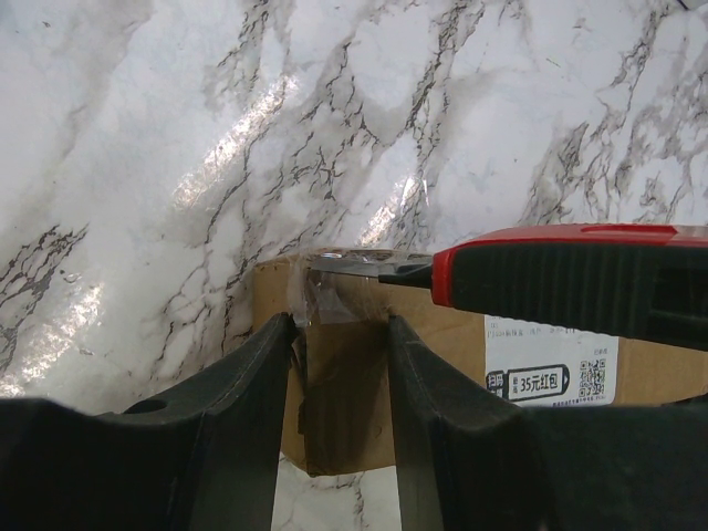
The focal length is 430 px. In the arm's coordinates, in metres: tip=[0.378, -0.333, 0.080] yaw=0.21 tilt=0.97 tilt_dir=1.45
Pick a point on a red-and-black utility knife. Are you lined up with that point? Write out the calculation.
Red-and-black utility knife: at (627, 281)
Where the gripper would land if it went straight down: (338, 325)
Error right in the image ≈ 0.011 m
Error up in the image ≈ 0.015 m
Image right, in the arm's axes = (cos(yaw), sin(yaw)) = (cos(0.21), sin(0.21)) = (0.978, 0.208)
Image up, in the arm's axes = (-sin(yaw), cos(yaw)) = (-0.208, 0.978)
Move = error right × image right + error up × image up = 0.011 × (0.978, 0.208) + 0.015 × (-0.208, 0.978) = (0.008, 0.017) m
New position = tip + move = (0.378, -0.333) + (0.008, 0.017) = (0.386, -0.316) m
Distance to move = √(0.008² + 0.017²) = 0.019 m
Lined up (within 0.02 m)? 0.019 < 0.02, so yes
